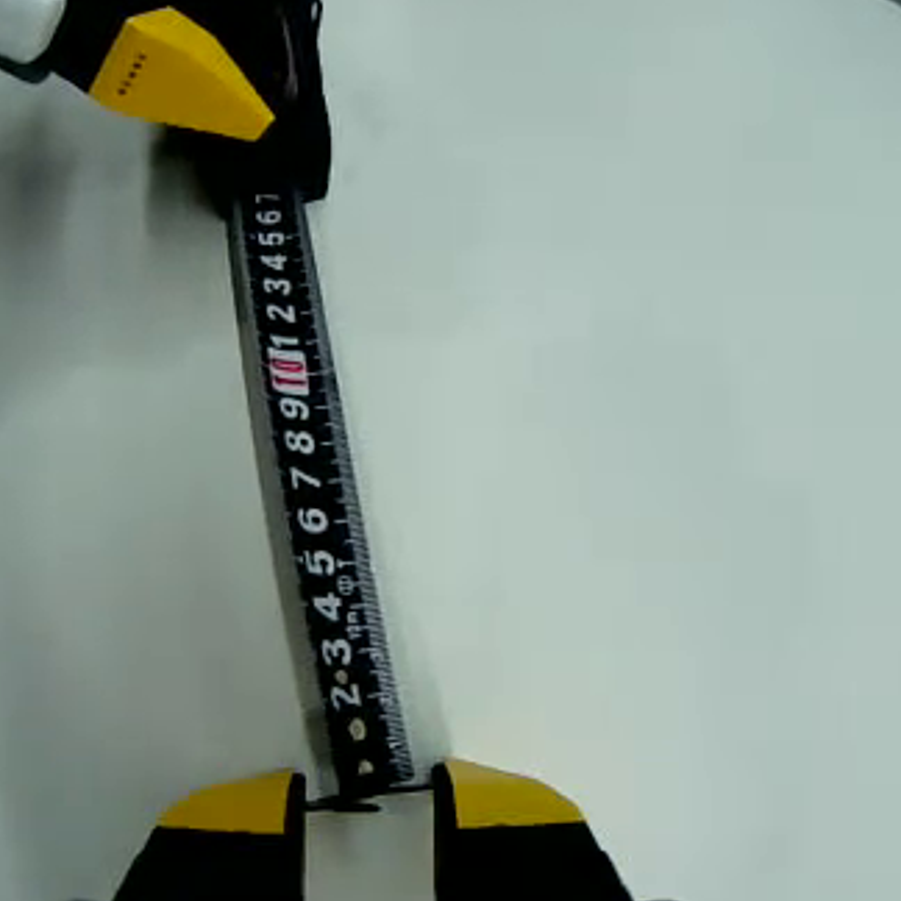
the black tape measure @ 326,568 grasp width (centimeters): 1.8
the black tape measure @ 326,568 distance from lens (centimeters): 13.6
